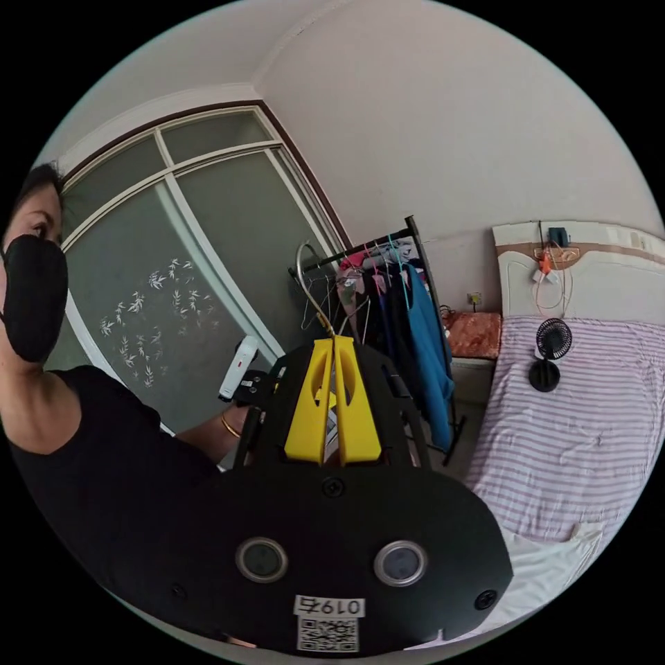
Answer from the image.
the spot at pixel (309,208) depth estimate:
136.1 centimeters
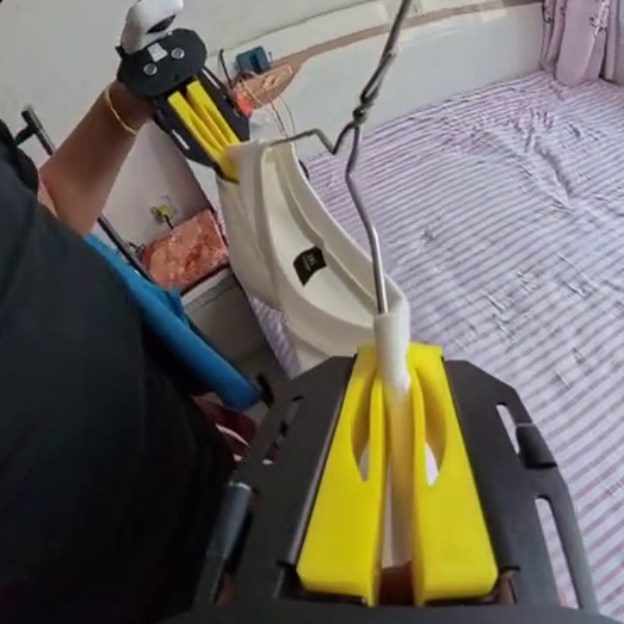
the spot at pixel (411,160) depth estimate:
141.2 centimeters
